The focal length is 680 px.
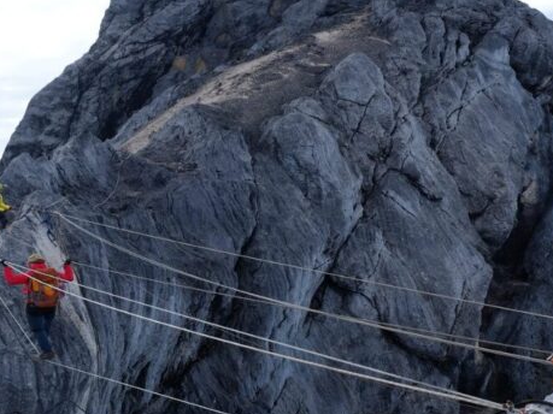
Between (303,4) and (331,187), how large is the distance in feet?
76.7

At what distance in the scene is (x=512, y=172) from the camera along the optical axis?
130 ft

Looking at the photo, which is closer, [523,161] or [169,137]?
[169,137]

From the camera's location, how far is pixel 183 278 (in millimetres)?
23741

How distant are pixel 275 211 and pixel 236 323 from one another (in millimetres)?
4873

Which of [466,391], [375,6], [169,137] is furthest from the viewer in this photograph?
[375,6]

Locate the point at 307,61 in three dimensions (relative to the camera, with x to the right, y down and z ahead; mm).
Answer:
(1752, -8141, 38066)

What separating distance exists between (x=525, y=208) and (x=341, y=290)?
1783 centimetres

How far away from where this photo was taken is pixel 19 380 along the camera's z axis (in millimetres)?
16490

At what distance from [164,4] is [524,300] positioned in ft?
108

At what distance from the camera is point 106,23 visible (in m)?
53.4

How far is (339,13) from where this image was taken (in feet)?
156

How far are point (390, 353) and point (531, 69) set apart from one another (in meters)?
24.3

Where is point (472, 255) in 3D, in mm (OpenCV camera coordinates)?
(9847, 2448, 34326)

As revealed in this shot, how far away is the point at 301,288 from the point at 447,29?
886 inches

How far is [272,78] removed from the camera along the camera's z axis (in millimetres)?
35621

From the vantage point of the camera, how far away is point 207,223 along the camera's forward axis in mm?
26026

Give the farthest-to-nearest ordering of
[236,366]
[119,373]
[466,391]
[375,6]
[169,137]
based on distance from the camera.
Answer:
[375,6] > [466,391] > [169,137] > [236,366] > [119,373]

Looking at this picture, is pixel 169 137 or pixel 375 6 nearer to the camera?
pixel 169 137

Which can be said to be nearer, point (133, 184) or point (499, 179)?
point (133, 184)

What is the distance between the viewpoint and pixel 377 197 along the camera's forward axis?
107ft

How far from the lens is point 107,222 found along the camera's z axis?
23447mm

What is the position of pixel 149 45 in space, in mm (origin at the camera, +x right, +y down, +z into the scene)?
(-9223, -11809, 49188)
